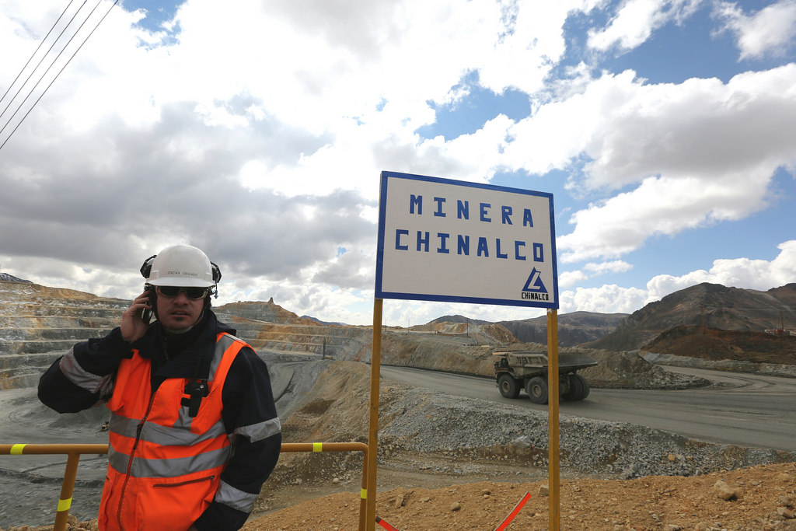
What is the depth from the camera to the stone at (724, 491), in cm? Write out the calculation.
Edges: (714, 483), (736, 499)
True size parallel to the image plane ~ 29.6 cm
Size in pixels = sqrt((736 - 714)**2 + (499 - 483)**2) = 27 px
Focal length ~ 410 px
Depth = focal length * true size / size in pixels = 410 * 29.6 / 27 = 449.5 cm
